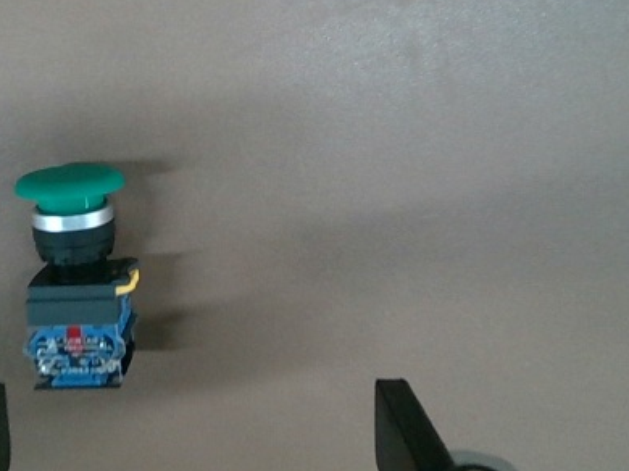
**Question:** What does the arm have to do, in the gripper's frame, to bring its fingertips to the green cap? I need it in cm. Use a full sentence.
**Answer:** From the current fingertip position, the green cap is reached by moving 4.7cm left, 4.4cm up and 5.9cm forward.

